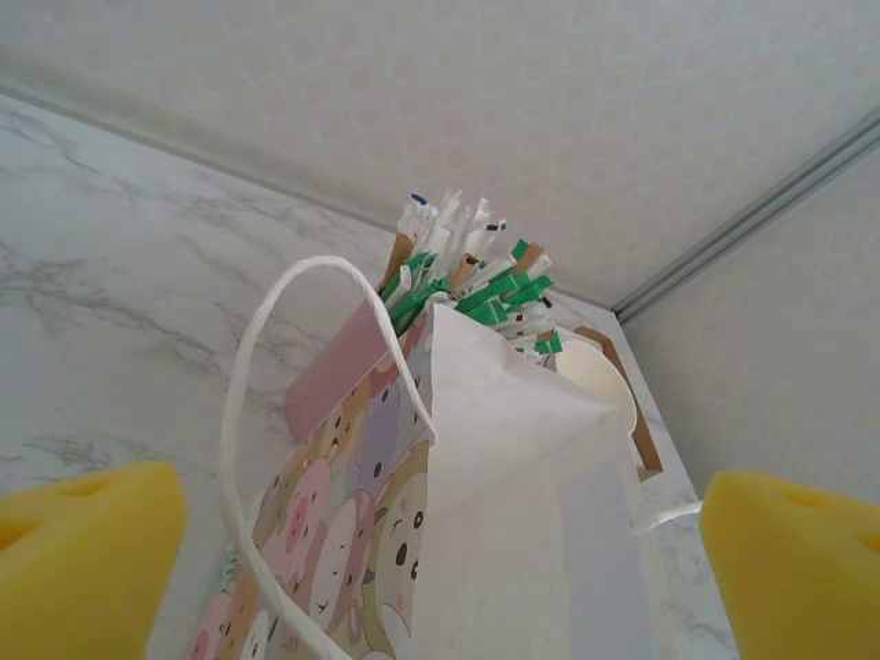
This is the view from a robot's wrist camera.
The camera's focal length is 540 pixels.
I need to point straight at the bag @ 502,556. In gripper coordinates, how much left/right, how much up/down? right by 31 mm, then down by 169 mm
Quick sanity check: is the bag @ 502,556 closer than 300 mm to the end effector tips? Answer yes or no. yes
